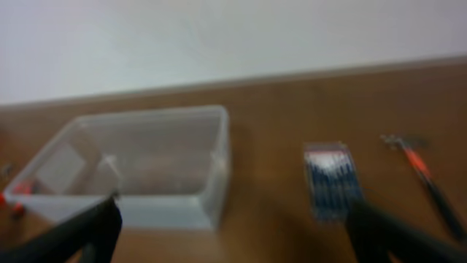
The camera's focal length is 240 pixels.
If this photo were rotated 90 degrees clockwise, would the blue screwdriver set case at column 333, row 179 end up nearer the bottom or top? bottom
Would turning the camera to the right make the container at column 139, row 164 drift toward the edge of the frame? yes
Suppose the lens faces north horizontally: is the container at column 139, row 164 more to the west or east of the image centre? west
